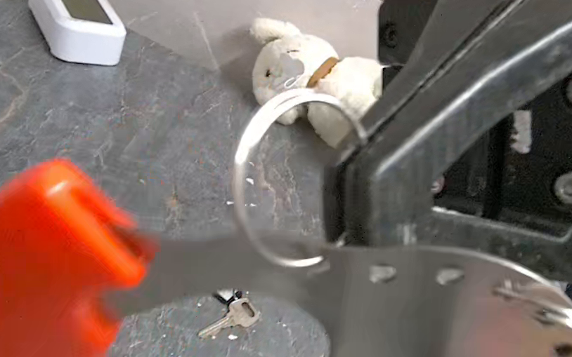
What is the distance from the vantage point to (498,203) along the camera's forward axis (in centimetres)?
11.1

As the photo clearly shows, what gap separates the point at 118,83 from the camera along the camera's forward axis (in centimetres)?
60.9

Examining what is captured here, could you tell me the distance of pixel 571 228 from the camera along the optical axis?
0.098m

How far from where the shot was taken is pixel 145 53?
0.686 m

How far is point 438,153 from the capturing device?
0.072 m

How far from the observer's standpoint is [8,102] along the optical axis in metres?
0.520

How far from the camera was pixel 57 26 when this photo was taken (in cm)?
58.9

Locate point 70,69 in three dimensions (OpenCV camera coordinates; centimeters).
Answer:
(-24.1, -11.8, 59.6)

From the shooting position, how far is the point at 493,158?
0.111m

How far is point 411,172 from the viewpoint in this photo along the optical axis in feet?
0.229

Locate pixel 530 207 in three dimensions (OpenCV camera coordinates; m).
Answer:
(0.059, 0.006, 0.105)
